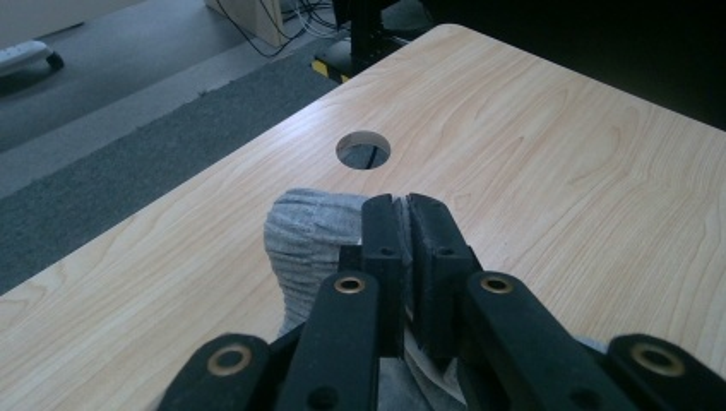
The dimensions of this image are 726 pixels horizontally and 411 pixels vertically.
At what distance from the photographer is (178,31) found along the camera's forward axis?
1.59 metres

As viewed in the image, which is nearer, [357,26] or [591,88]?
[591,88]

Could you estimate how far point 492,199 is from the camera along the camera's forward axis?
0.30m

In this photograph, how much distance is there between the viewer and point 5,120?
4.117 feet

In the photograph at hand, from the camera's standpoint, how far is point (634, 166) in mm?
323

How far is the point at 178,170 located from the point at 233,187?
92.5cm

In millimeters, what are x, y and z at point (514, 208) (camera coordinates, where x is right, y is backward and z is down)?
(120, -297, 2)

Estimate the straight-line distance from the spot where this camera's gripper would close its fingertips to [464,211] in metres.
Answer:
0.20

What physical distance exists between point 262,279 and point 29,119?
4.933 feet

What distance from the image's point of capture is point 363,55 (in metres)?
1.41

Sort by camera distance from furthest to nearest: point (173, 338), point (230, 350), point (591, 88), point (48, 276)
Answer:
point (591, 88) → point (48, 276) → point (173, 338) → point (230, 350)

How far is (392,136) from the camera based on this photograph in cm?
34.8

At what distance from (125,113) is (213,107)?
29.8cm

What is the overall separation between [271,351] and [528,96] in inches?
15.55

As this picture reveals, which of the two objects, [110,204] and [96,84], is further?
[96,84]

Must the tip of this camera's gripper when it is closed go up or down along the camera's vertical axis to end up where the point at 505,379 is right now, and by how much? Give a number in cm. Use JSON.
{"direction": "down", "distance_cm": 1.9}

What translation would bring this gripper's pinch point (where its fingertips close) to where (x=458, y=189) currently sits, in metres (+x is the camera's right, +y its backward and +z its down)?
(0.068, -0.196, -0.021)

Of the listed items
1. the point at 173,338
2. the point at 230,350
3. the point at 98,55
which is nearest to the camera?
the point at 230,350

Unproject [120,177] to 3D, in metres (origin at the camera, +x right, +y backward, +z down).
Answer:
(-0.727, -1.101, -0.083)

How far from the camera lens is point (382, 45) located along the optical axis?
138.2 centimetres

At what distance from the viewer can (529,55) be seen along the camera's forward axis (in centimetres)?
42.9

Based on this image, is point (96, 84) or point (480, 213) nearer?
point (480, 213)

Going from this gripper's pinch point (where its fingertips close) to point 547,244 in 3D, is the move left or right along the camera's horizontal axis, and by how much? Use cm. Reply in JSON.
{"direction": "right", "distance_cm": 12.7}

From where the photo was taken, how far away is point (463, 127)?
13.96 inches

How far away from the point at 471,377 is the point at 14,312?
311mm

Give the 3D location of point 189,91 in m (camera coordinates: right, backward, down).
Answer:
(-0.636, -1.344, -0.413)

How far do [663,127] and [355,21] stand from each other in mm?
1166
